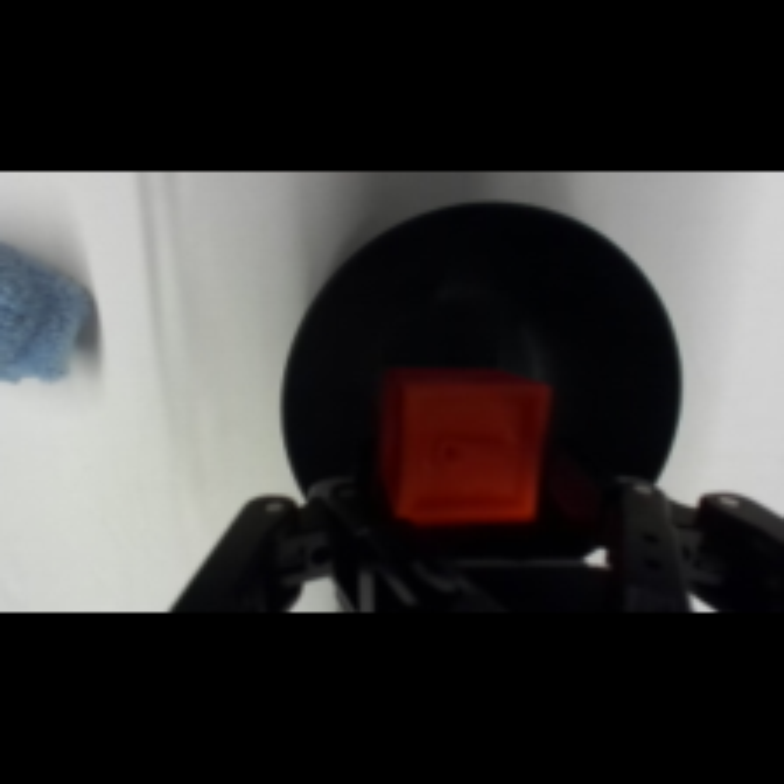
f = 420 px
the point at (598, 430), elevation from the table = 1.1 in
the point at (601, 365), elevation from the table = 1.1 in
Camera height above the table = 9.3 in
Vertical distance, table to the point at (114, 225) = 0.0 in
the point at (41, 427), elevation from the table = 0.0 in
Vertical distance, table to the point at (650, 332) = 1.7 in
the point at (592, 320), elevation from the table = 1.1 in
